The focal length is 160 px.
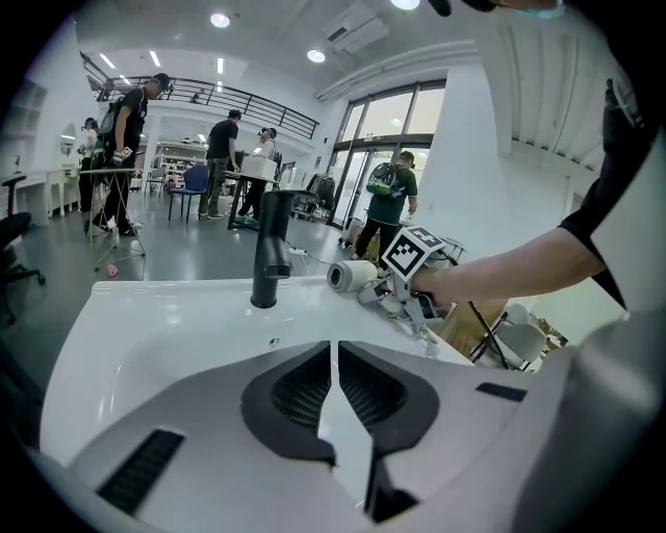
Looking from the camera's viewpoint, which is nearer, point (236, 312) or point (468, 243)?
point (236, 312)

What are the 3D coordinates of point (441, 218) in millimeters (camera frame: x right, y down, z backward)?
(1756, -761, -2159)

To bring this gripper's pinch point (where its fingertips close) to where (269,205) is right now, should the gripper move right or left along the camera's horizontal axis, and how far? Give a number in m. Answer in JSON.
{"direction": "left", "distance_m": 0.088}

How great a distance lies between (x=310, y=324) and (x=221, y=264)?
1225 millimetres

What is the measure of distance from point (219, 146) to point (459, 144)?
3.72 metres

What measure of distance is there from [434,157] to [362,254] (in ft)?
7.07

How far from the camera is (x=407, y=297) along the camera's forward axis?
0.24 meters

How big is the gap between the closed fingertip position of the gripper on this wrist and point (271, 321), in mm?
160

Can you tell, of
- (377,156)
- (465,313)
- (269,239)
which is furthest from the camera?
(377,156)

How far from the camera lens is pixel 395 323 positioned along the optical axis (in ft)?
1.03

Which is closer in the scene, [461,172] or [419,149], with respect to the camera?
[461,172]

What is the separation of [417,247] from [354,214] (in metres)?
4.05

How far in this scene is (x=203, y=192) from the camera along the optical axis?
1.76m

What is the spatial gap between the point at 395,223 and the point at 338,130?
4656 mm

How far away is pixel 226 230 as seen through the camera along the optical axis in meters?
1.80

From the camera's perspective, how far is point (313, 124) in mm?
4681

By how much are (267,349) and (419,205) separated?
2982 mm

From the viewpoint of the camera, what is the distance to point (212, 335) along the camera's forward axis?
0.544 feet

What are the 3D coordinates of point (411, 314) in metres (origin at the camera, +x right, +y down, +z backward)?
(0.144, 0.089, -0.259)

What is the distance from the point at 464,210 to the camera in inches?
74.16

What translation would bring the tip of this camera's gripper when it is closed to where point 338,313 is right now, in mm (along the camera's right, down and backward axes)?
(6, 41, -190)

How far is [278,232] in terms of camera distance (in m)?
0.20

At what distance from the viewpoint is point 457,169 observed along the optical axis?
6.142 ft

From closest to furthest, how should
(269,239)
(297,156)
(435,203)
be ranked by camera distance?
1. (269,239)
2. (435,203)
3. (297,156)

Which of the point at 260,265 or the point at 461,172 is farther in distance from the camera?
the point at 461,172

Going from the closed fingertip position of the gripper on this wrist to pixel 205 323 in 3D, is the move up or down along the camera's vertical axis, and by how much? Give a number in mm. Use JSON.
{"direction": "down", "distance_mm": 26}

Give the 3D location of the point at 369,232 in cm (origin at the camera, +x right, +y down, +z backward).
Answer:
(52.1, -45.1, -208.6)
